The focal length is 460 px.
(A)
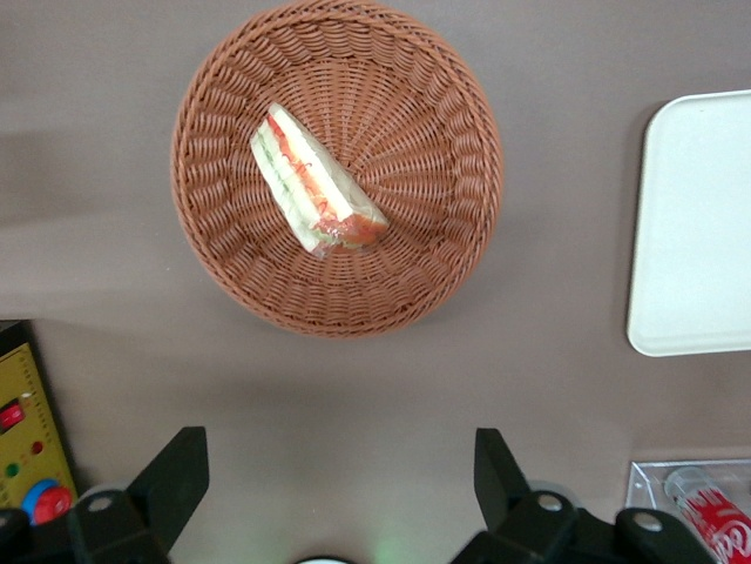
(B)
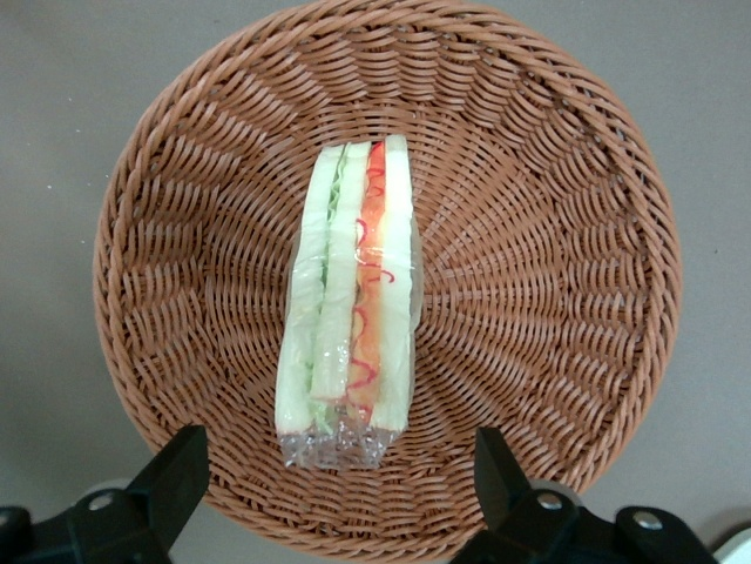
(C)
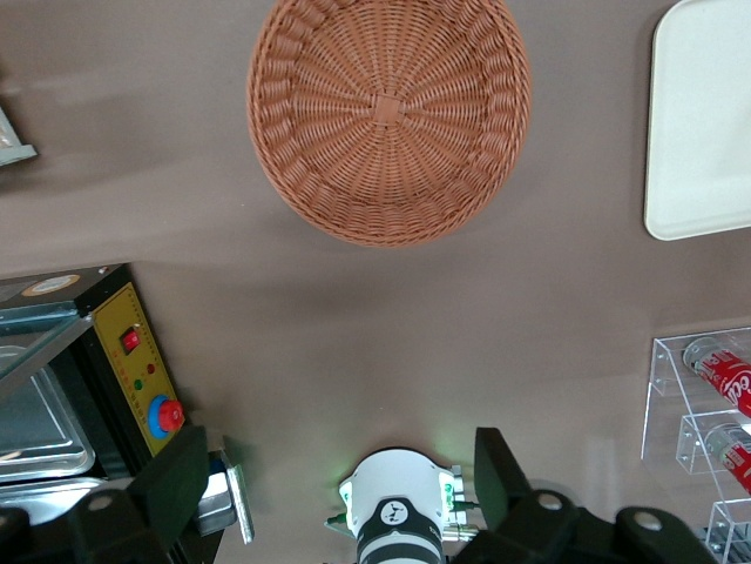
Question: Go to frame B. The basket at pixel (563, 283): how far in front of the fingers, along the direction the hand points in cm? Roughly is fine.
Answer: 11

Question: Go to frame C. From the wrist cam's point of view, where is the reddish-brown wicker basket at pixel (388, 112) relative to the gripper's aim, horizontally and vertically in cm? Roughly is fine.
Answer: 2 right, then 19 up

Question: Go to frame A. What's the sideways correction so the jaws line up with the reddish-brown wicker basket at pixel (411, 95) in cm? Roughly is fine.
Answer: 4 right

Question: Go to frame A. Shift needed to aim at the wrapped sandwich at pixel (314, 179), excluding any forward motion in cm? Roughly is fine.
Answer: 4 left, then 10 up

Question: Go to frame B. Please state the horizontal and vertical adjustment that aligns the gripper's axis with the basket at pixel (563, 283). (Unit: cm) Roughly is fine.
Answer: 12 right, then 4 up

